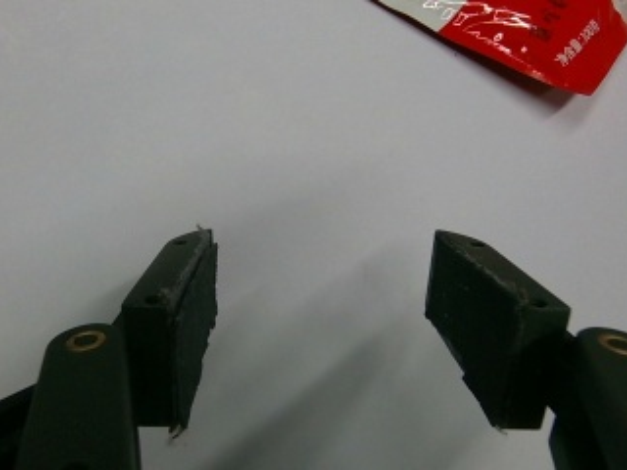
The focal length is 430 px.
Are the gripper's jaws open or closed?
Open

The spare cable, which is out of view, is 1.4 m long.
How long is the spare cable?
1.4 m

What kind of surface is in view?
A plain, pale, flat surface

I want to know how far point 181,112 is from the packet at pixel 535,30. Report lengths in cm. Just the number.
15.7

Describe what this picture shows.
Two black gripper fingers are held apart over a plain pale surface, with part of a shiny red packet with white printing at the top right.

